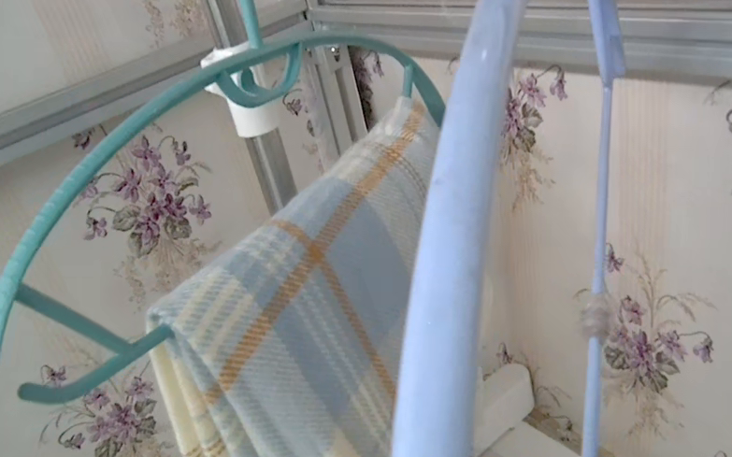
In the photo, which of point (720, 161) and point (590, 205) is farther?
point (590, 205)

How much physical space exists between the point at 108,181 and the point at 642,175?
0.446 m

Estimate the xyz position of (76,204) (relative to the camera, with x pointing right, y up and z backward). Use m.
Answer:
(-0.247, 0.018, -0.557)

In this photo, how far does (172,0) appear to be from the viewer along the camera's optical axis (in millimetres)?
564

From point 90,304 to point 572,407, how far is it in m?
0.472

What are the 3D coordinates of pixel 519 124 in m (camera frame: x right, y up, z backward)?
(0.134, 0.082, -0.540)

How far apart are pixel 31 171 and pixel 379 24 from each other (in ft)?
1.009

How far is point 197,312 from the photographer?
28.4 cm

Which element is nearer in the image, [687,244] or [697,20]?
[697,20]

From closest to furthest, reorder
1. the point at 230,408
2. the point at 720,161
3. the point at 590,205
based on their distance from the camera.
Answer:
the point at 230,408, the point at 720,161, the point at 590,205

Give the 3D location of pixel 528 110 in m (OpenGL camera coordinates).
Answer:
(0.138, 0.091, -0.526)

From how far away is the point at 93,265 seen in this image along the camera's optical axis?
578 mm

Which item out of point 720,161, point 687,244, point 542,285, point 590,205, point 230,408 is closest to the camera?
point 230,408

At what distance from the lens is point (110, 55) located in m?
0.544

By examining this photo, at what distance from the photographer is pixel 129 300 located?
605 millimetres

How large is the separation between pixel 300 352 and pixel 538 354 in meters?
0.393

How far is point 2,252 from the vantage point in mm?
531

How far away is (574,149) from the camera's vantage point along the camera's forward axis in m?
0.504

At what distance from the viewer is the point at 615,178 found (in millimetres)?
485

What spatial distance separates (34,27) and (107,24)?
5.4 cm

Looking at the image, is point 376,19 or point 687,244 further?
point 376,19

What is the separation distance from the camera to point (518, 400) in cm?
62.9

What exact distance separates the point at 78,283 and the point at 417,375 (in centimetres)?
56.2
